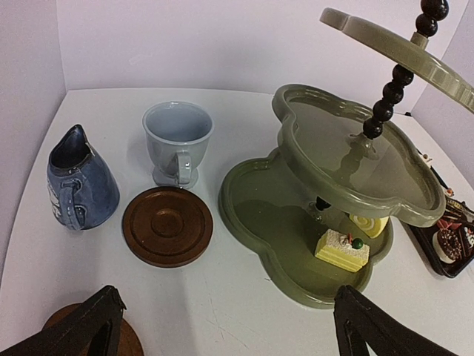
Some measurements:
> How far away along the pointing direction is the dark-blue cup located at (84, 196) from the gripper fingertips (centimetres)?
~14.5 centimeters.
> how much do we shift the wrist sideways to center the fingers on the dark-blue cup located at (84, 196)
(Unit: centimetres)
Left by 15.7 centimeters.
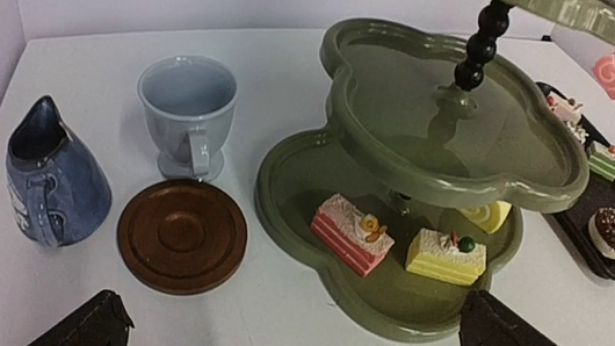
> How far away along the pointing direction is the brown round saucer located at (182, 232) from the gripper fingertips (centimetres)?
~17.7 centimeters.
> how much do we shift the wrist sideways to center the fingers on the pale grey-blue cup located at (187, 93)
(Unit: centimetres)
Left by 10.1 centimeters.
